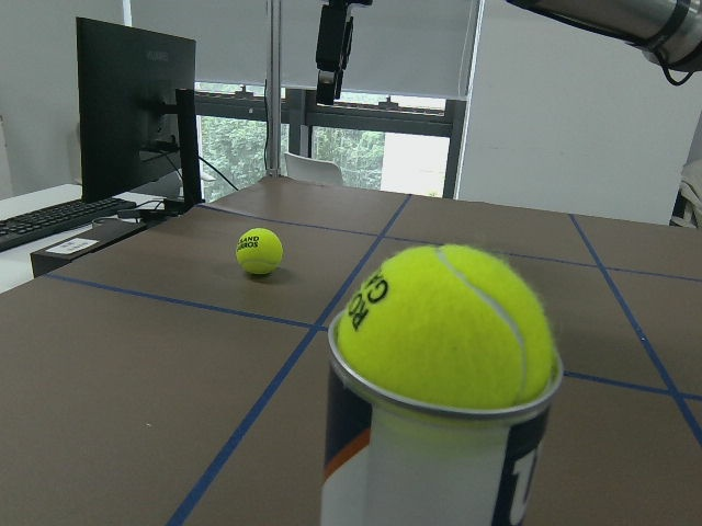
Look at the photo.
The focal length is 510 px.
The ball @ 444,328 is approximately 6cm in width.
